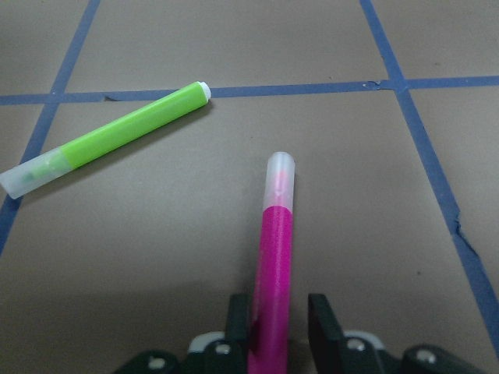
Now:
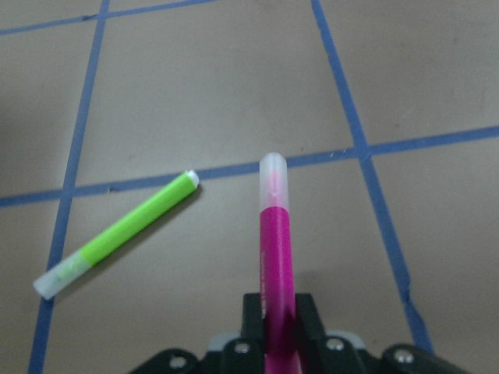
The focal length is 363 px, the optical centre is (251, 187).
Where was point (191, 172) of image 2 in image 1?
[203, 83]
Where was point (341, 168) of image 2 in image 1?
[374, 98]
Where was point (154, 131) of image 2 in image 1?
[163, 49]
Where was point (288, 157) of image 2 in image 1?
[313, 85]
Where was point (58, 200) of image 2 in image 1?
[42, 105]
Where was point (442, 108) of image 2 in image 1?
[485, 53]
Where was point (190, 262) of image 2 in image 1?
[193, 176]
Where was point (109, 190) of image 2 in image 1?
[104, 99]
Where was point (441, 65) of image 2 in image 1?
[482, 17]
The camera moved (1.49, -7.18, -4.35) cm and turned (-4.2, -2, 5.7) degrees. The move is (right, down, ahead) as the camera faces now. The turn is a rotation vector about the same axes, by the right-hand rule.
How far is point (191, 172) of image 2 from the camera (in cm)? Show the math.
Match in image 1: (203, 83)
Lens distortion: small
With the camera's turn undone = (203, 83) rotated by (4.2, 2, -5.7) degrees = (203, 59)
Shift in y = 59 - 172 = -113 px
Pixels from centre = 59 - 187 = -128 px
Depth = (focal length · move down - pixels from centre · move ahead) / shift = (363 · (-7.18) - (-128) · (-4.35)) / (-113) = (-2606.34 - 556.8) / (-113) = -3163.14 / (-113) = 28.0 cm
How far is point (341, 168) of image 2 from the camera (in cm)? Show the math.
Match in image 1: (374, 98)
Lens distortion: small
With the camera's turn undone = (374, 98) rotated by (4.2, 2, -5.7) degrees = (380, 55)
Shift in y = 55 - 168 = -113 px
Pixels from centre = 55 - 187 = -132 px
Depth = (focal length · move down - pixels from centre · move ahead) / shift = (363 · (-7.18) - (-132) · (-4.35)) / (-113) = (-2606.34 - 574.2) / (-113) = -3180.54 / (-113) = 28.1 cm
